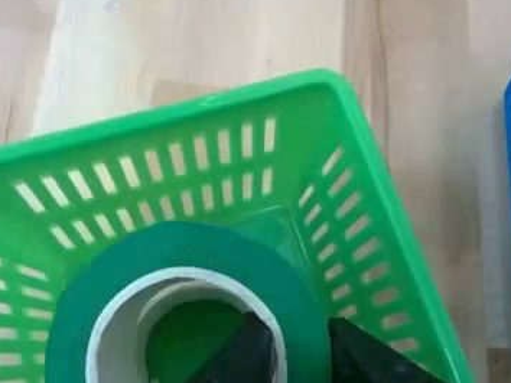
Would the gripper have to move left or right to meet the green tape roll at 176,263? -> In this image, the green tape roll at 176,263 sits on the gripper's left.
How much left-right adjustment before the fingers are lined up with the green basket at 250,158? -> To be in line with the green basket at 250,158, the fingertips should slide 1.2 centimetres left.
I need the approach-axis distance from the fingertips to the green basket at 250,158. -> The axial distance from the jaws to the green basket at 250,158 is 4.3 centimetres.
